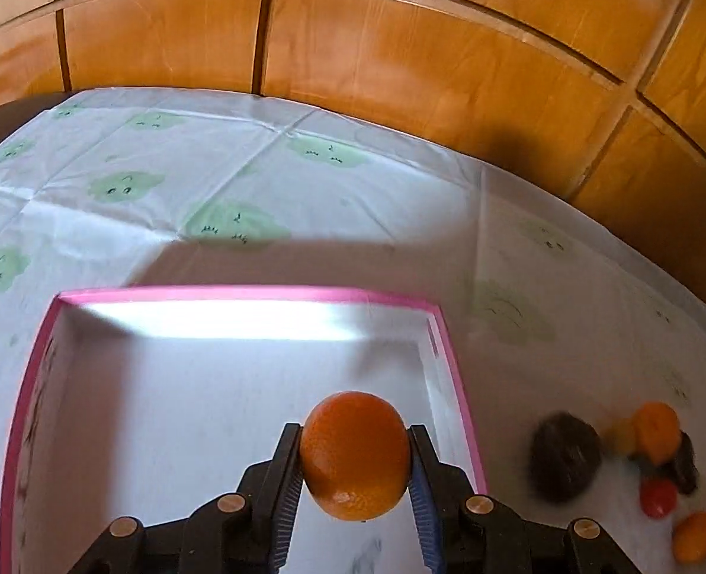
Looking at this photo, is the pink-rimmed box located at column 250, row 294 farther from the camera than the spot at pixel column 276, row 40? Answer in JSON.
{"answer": false}

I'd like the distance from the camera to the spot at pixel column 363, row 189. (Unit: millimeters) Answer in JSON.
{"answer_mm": 267}

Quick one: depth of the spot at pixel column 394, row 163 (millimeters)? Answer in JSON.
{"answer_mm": 304}

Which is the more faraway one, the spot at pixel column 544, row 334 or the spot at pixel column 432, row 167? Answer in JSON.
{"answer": "spot at pixel column 432, row 167"}

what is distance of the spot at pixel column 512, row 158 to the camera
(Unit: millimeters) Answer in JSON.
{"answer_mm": 362}

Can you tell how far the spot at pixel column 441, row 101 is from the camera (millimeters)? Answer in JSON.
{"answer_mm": 342}

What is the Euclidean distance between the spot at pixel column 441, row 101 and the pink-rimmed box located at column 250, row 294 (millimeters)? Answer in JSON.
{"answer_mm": 308}

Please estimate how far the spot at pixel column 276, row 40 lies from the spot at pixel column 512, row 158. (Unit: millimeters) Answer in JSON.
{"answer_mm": 290}

